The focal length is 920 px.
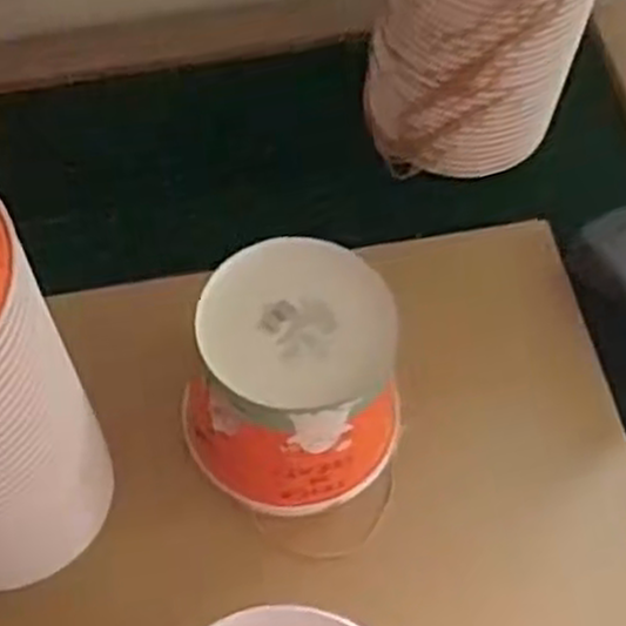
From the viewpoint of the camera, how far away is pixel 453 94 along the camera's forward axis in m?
0.799

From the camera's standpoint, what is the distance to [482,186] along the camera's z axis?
3.101 feet

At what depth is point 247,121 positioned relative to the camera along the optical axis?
976 mm

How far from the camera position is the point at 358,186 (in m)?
0.979

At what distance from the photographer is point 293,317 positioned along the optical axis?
0.604 metres

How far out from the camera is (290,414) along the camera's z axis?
572mm

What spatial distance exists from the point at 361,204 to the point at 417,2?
0.262 meters

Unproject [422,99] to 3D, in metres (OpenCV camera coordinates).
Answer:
(0.087, -0.173, 0.819)

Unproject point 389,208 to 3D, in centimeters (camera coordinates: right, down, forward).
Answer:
(7.4, -10.1, 97.3)

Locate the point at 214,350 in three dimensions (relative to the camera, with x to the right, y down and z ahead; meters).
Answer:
(-0.064, 0.025, 0.585)

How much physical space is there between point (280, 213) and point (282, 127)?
3.33 inches

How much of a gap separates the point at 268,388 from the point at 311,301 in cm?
7.0

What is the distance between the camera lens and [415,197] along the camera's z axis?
3.175ft

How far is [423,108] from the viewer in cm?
82.4

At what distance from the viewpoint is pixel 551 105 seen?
859mm
